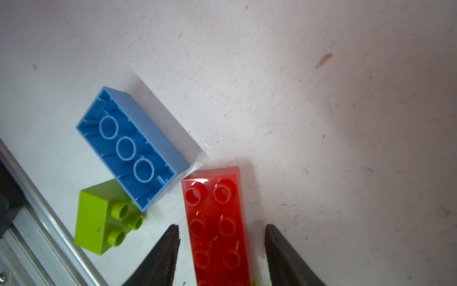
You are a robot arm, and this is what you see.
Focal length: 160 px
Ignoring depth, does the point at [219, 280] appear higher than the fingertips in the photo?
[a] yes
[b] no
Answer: b
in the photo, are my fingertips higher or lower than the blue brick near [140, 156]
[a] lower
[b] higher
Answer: a
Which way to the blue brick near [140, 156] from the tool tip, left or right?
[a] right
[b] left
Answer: b
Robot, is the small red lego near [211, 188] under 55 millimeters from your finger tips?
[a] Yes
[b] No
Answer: a
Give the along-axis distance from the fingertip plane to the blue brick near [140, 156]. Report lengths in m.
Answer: 0.021 meters.
